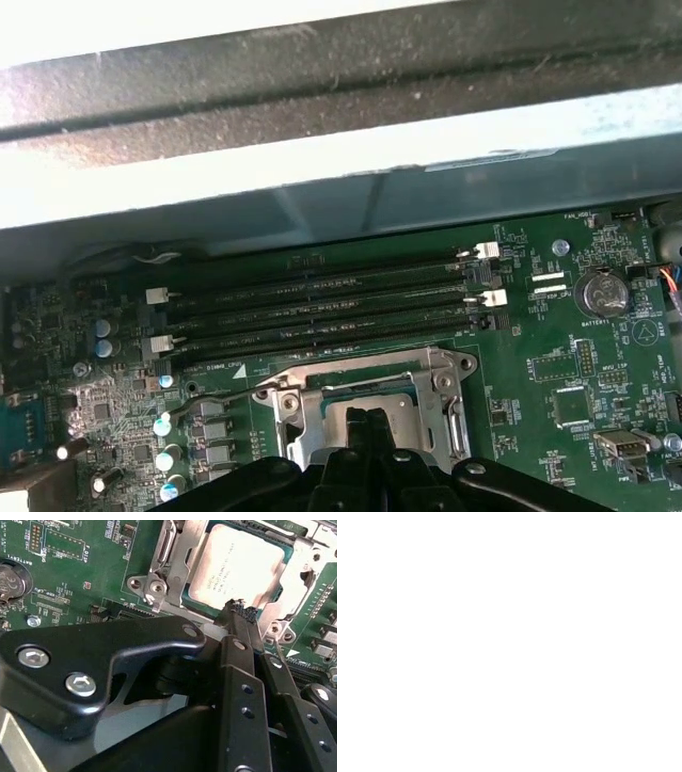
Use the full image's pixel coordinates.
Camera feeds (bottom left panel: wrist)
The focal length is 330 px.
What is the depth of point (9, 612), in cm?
19.5
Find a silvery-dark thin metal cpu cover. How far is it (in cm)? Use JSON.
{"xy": [169, 554], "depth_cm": 16.7}
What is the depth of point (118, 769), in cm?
6.2
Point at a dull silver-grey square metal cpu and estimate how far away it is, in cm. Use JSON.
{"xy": [233, 570], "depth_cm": 16.6}
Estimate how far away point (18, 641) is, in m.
0.074
